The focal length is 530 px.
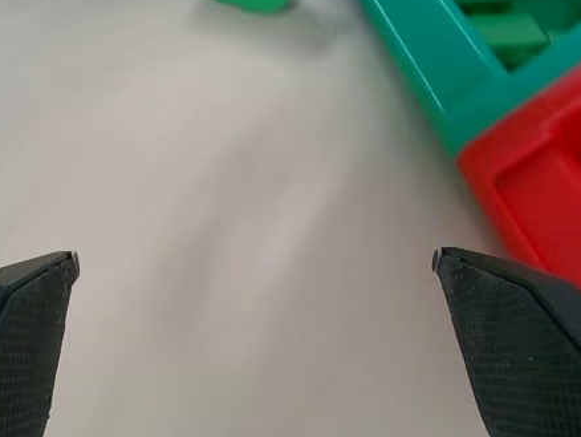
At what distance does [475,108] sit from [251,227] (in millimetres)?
93

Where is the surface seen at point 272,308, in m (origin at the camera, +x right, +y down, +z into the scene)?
(-0.006, 0.031, 0.182)

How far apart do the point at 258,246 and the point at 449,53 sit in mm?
106

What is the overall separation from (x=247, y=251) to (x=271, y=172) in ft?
0.13

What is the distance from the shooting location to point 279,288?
18.6 cm

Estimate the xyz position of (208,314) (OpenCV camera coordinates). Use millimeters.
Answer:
(-28, 33, 178)

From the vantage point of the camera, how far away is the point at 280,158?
22.1 cm

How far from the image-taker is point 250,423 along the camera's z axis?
0.16 m

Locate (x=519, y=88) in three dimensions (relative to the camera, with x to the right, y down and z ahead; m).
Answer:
(0.078, -0.045, 0.189)

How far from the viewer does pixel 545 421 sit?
7.2 cm

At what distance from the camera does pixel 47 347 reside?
0.08 metres

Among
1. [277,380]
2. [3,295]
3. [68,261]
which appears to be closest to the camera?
[3,295]

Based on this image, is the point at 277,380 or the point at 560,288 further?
the point at 277,380

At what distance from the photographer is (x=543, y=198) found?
0.565 feet

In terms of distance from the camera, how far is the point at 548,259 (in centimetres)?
16.7

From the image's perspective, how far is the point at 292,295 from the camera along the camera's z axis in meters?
0.18

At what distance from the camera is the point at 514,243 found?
178 millimetres

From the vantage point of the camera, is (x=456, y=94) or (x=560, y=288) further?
(x=456, y=94)

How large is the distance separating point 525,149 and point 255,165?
9.9cm

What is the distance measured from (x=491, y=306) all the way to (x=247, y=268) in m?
0.11

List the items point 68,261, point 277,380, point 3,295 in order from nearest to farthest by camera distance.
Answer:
1. point 3,295
2. point 68,261
3. point 277,380

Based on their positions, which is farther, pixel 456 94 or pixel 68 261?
pixel 456 94

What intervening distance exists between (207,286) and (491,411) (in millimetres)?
117
